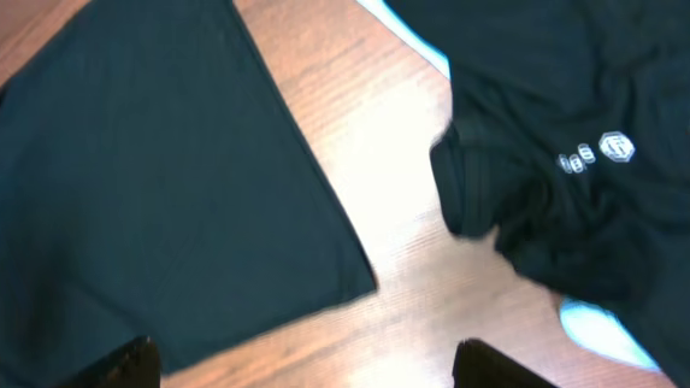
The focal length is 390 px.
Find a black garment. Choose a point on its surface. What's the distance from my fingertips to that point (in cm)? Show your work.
Where the fingertips would meet: pixel (305, 358), depth ≈ 9.5 cm
Black garment: pixel (136, 217), depth ≈ 49.8 cm
Ahead = object depth - fingertip depth = 49.8 - 9.5 = 40.3 cm
Right of the fingertips ≈ -21.6 cm
Down from the fingertips ≈ -3.2 cm
Total distance = √(ahead² + right² + down²) = √(40.3² + (-21.6)² + (-3.2)²) = 45.8 cm
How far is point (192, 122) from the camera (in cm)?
46.7
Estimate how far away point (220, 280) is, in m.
0.47
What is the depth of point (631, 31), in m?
0.32
